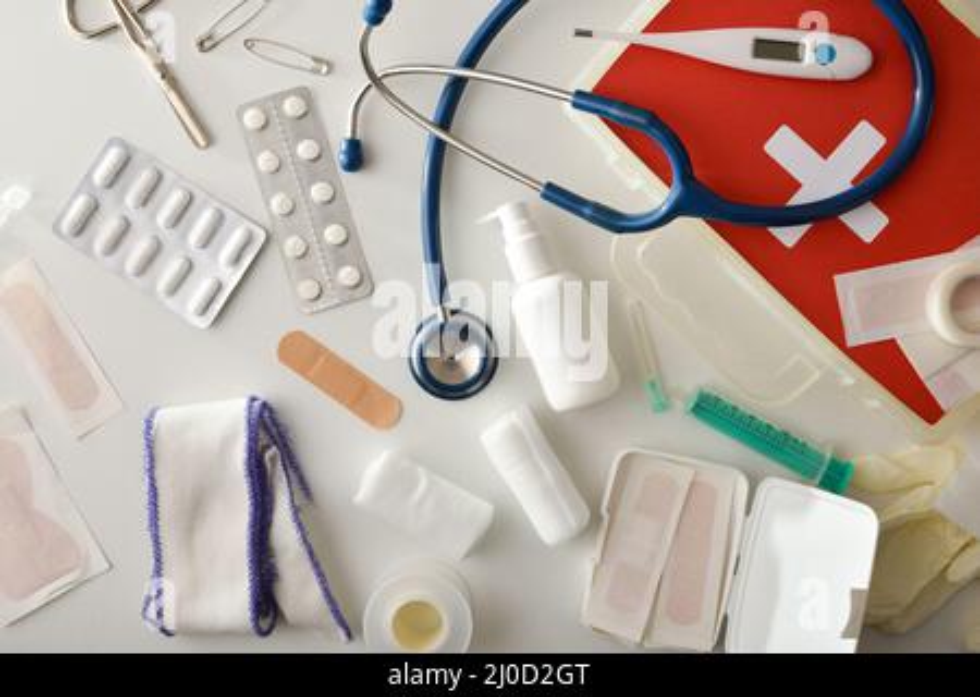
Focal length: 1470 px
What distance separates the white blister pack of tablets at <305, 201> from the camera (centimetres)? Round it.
approximately 68 centimetres
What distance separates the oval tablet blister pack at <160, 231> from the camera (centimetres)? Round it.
approximately 68 centimetres
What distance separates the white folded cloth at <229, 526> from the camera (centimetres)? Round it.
approximately 69 centimetres
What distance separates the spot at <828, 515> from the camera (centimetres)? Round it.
approximately 66 centimetres
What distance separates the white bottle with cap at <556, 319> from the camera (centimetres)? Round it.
approximately 66 centimetres
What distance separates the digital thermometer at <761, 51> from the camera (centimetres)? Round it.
approximately 65 centimetres
